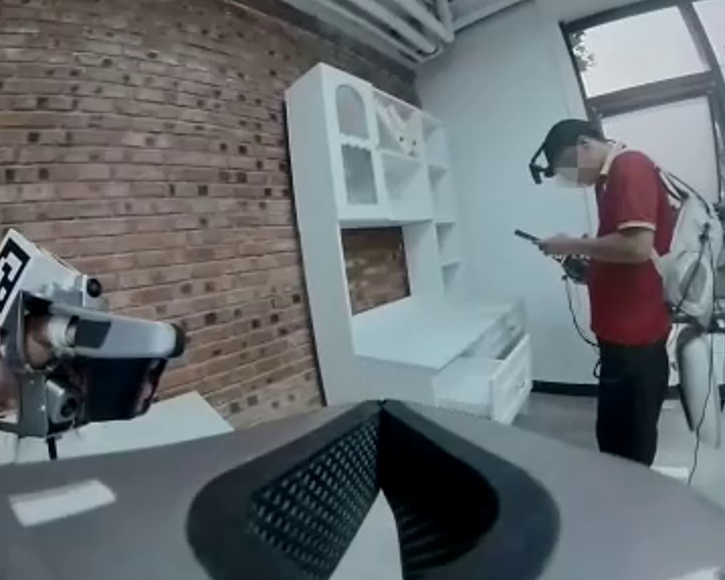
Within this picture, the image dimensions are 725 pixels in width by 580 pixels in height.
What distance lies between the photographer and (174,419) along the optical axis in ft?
2.617

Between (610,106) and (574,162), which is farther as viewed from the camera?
(610,106)

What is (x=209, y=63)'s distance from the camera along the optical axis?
3.268ft

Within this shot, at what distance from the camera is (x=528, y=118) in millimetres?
1615

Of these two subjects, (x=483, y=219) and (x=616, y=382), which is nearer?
(x=616, y=382)

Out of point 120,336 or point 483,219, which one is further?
point 483,219

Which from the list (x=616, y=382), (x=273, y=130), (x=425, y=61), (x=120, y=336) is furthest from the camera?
(x=425, y=61)

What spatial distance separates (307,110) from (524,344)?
1234 mm

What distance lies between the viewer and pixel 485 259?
2042 mm

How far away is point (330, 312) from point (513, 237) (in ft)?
4.570

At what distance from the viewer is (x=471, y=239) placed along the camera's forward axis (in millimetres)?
2082

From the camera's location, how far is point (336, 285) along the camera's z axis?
1.160 meters

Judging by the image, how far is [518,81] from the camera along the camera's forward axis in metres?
1.586

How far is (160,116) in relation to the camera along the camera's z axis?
2.958 feet

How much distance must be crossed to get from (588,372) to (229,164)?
7.711ft

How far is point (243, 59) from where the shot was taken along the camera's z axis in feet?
3.609

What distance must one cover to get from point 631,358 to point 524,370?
0.366m

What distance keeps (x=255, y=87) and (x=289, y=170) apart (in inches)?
16.26

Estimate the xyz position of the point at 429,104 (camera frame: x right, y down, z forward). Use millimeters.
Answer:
(502, -1434, 2050)

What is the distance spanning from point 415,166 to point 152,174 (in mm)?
1218

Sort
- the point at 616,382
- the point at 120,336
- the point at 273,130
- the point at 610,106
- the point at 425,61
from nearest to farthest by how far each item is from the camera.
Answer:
1. the point at 120,336
2. the point at 616,382
3. the point at 273,130
4. the point at 610,106
5. the point at 425,61

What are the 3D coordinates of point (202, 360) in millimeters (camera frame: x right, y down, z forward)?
(-582, 265, 1057)

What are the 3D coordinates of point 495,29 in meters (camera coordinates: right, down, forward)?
(0.921, -1.831, 1.566)
